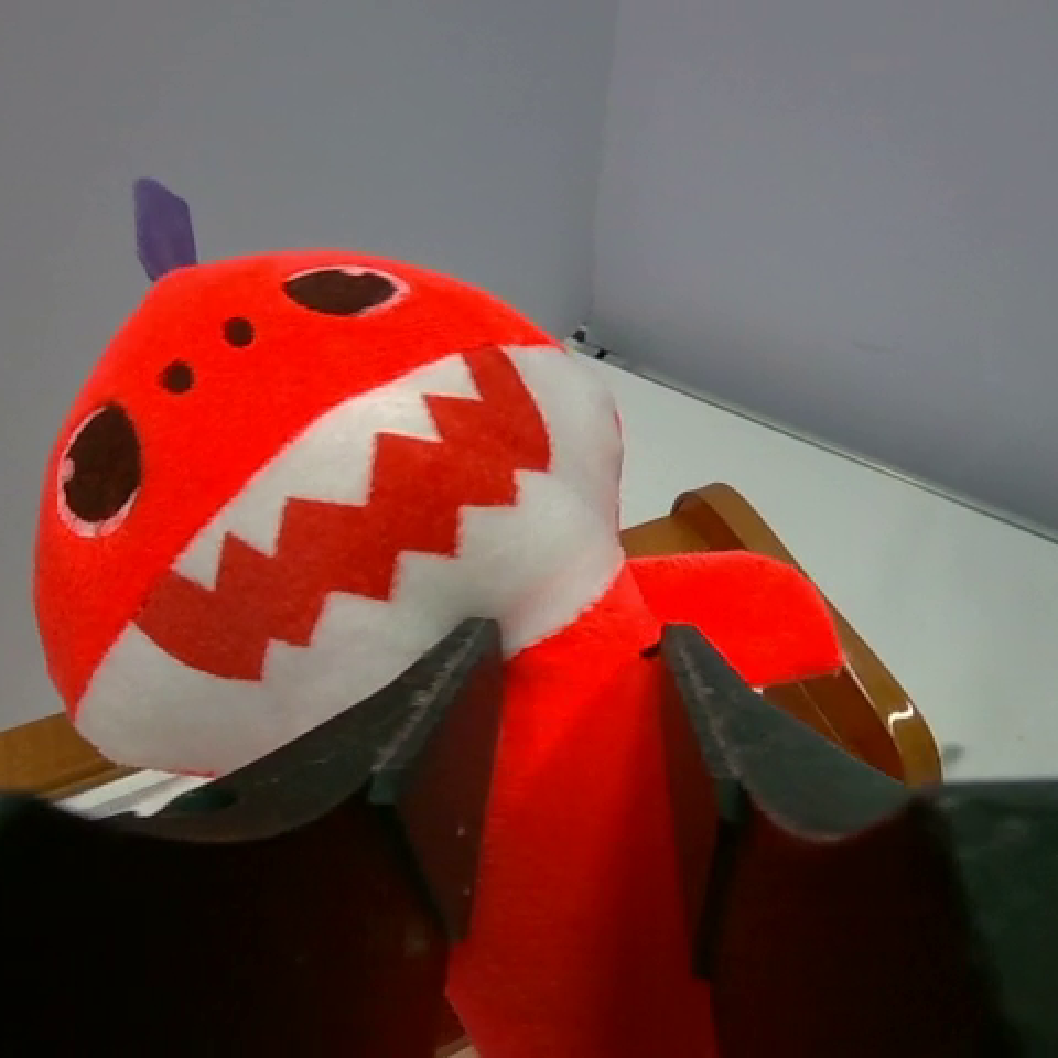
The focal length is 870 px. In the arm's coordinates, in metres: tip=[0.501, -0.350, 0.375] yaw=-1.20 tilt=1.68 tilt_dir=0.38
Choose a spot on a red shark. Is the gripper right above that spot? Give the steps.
Red shark: pixel (340, 508)
Where the gripper would land: (576, 635)
Offset right in the picture ≈ -0.035 m
Offset up in the picture ≈ -0.002 m
Picture right, in the arm's axes = (cos(yaw), sin(yaw)) = (cos(-1.20), sin(-1.20)) = (0.362, -0.932)
Picture up, in the arm's axes = (-sin(yaw), cos(yaw)) = (0.932, 0.362)
Move = offset right × picture right + offset up × picture up = -0.035 × (0.362, -0.932) + (-0.002) × (0.932, 0.362) = (-0.015, 0.032) m
Goal = tip + move = (0.501, -0.350) + (-0.015, 0.032) = (0.486, -0.318) m
Distance to move = √((-0.015)² + 0.032²) = 0.035 m
Lined up (within 0.02 m)? 0.035 ≥ 0.02, so no
